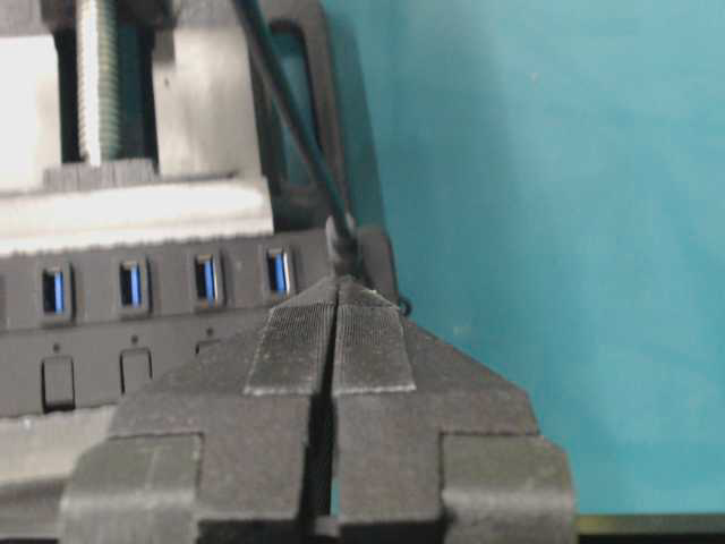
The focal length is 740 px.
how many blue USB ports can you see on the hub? Four
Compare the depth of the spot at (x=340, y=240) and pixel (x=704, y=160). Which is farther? pixel (x=704, y=160)
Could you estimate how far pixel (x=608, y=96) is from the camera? about 12.0 in
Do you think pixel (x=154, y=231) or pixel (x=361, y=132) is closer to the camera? pixel (x=154, y=231)
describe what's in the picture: A dark gripper is closed near a cable at the end of a black USB hub, which is clamped in a metal vise on a teal surface.
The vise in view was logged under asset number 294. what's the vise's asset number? The vise's asset number is 294.
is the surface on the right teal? Yes, it's teal.
